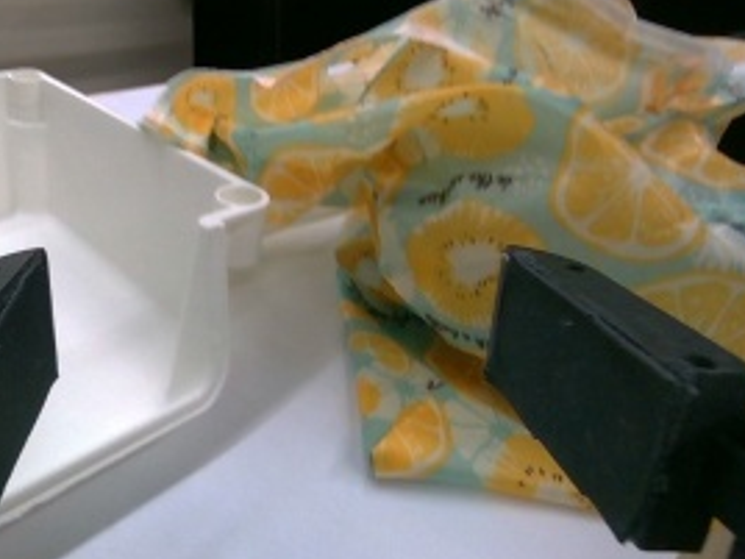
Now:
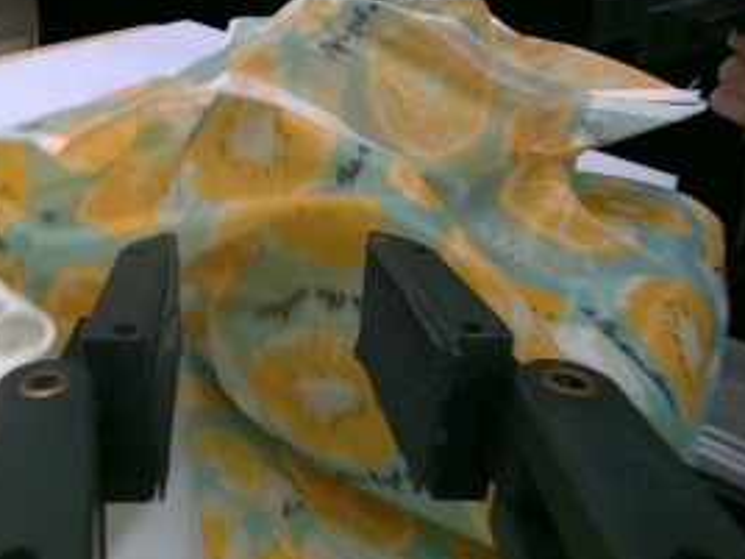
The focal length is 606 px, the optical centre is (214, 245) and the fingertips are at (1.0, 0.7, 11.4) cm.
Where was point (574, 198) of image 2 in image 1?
[710, 146]
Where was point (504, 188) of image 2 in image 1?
[642, 134]
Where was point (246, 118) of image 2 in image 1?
[418, 61]
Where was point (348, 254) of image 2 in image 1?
[499, 147]
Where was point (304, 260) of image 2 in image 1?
[460, 157]
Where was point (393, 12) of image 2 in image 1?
out of view
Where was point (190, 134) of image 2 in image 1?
[372, 73]
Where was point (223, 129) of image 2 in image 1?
[400, 71]
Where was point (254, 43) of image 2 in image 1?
[427, 4]
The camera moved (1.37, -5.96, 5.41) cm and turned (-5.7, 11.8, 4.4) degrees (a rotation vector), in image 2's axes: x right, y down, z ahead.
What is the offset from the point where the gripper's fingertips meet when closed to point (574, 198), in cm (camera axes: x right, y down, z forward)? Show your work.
Match in image 1: (710, 146)
Lens distortion: small
Corrected for the turn = (710, 146) rotated by (5.7, -11.8, -4.4) degrees = (528, 70)
Parallax in y = 70 - 198 = -128 px
Pixels from centre = 70 - 245 = -175 px
Depth = (focal length · move down - pixels from centre · move ahead) / parallax = (606 · (-5.96) - (-175) · 5.41) / (-128) = (-3611.76 - (-946.75)) / (-128) = -2665.01 / (-128) = 20.8 cm
Right of the camera = (x - centre x) · depth / focal length = (574 - 214) · 20.8 / 606 = 12.4 cm
Down from the camera = (y - centre y) · depth / focal length = (198 - 245) · 20.8 / 606 = -1.6 cm
From the fingertips = (right, down, depth) - fingertips = (12.4, -1.6, 20.8) - (1.0, 0.7, 11.4) = (11.4, -2.3, 9.4) cm
If I closed now, would that point be between the fingertips? no
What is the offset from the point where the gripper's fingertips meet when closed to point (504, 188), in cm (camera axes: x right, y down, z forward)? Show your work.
Match in image 1: (642, 134)
Lens distortion: small
Corrected for the turn = (642, 134) rotated by (5.7, -11.8, -4.4) degrees = (474, 61)
Parallax in y = 61 - 188 = -127 px
Pixels from centre = 61 - 245 = -184 px
Depth = (focal length · move down - pixels from centre · move ahead) / parallax = (606 · (-5.96) - (-184) · 5.41) / (-127) = (-3611.76 - (-995.44)) / (-127) = -2616.32 / (-127) = 20.6 cm
Right of the camera = (x - centre x) · depth / focal length = (504 - 214) · 20.6 / 606 = 9.9 cm
Down from the camera = (y - centre y) · depth / focal length = (188 - 245) · 20.6 / 606 = -1.9 cm
From the fingertips = (right, down, depth) - fingertips = (9.9, -1.9, 20.6) - (1.0, 0.7, 11.4) = (8.9, -2.6, 9.2) cm
If I closed now, would that point be between the fingertips? no
